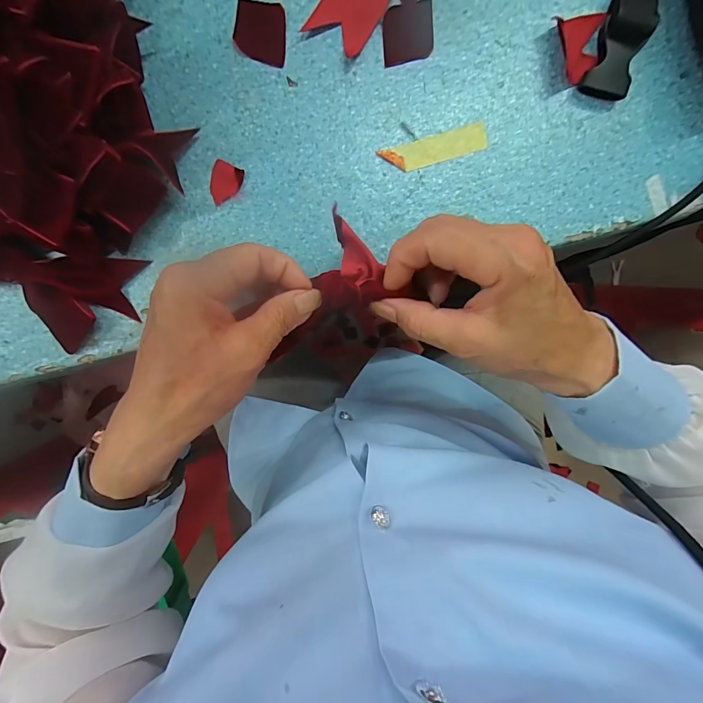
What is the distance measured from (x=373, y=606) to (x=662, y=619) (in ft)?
0.356

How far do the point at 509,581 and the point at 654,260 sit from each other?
1291 millimetres

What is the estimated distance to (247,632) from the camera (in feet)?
0.509

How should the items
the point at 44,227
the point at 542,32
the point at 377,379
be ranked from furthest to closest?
the point at 377,379 → the point at 542,32 → the point at 44,227

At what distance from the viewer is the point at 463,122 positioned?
256 mm

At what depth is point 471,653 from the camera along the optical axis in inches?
5.66

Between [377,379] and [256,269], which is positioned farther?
[377,379]

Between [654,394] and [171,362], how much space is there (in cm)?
24.7

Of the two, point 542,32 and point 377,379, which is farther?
point 377,379

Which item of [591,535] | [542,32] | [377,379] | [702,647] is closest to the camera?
[702,647]

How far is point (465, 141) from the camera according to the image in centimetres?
25.8

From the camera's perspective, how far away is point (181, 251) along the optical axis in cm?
25.6

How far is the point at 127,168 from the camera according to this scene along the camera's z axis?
0.702 ft

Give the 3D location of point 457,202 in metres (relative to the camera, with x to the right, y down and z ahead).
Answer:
(0.073, -0.103, 0.261)

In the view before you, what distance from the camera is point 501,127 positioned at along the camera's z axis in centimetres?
25.8

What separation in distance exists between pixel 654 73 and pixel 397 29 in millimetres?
171

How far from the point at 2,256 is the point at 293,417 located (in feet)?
0.892

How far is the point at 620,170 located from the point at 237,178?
0.262 m

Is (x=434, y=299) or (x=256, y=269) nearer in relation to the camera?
(x=256, y=269)

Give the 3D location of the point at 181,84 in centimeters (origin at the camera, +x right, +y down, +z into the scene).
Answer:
(-11.5, -17.8, 24.4)

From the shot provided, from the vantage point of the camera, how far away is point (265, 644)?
15.1 cm

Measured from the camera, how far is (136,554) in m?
0.209

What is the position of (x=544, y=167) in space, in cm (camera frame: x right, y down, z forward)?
(13.1, -12.5, 26.2)
